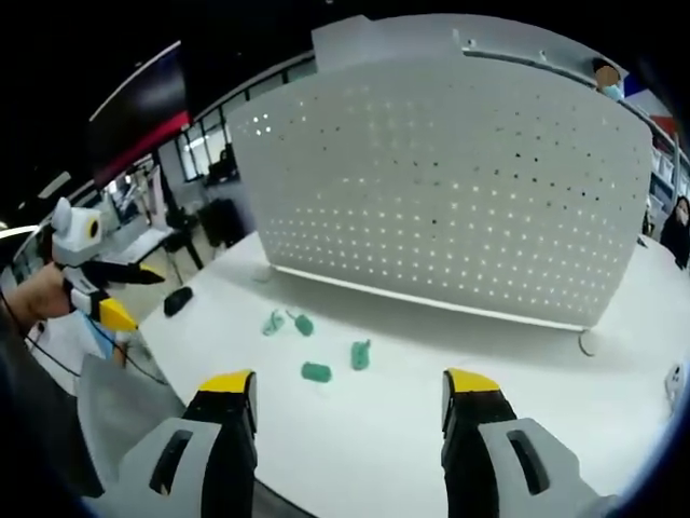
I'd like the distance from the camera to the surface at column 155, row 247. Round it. About 58 cm from the camera.
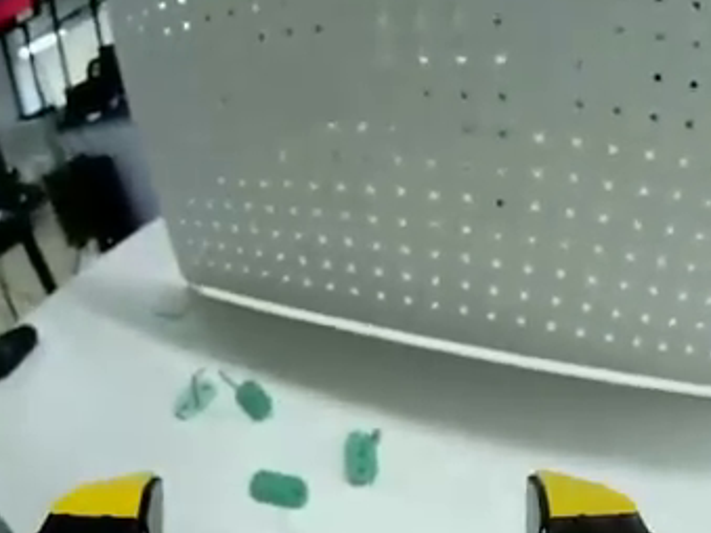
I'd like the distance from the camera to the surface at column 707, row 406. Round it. About 29 cm from the camera.
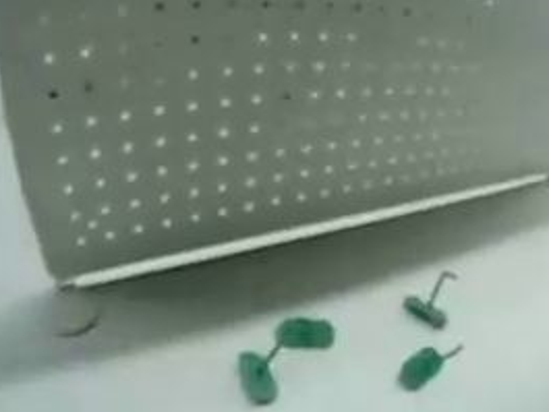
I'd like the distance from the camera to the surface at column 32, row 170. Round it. About 30 cm from the camera.
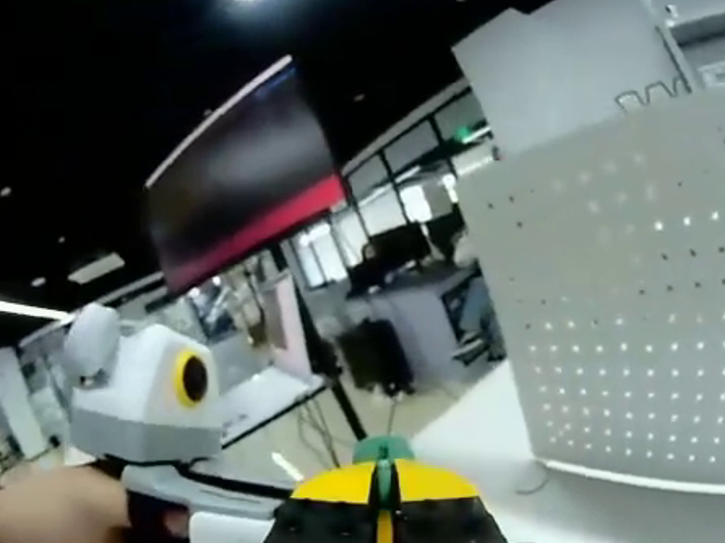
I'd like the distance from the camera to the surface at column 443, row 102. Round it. About 363 cm from the camera.
